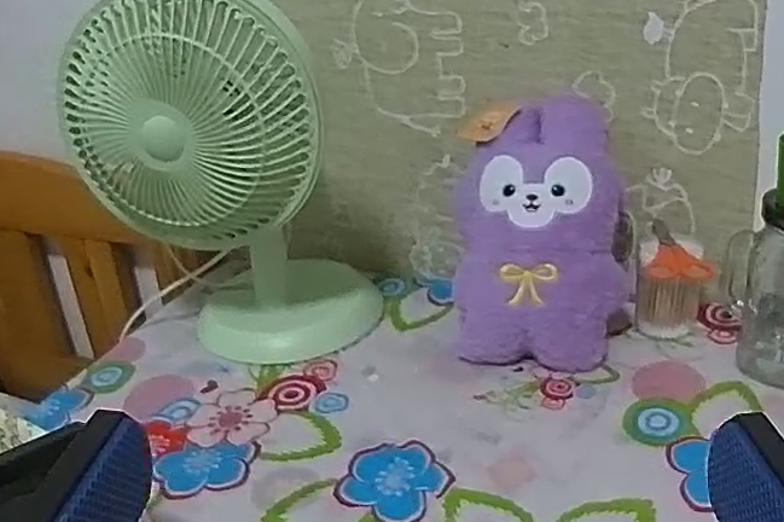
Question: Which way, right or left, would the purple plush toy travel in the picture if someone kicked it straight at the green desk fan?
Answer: Left.

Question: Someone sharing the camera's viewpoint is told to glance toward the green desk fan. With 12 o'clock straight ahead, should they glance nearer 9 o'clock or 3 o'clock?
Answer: 9 o'clock.

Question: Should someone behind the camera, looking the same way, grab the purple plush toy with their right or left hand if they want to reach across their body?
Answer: Left.

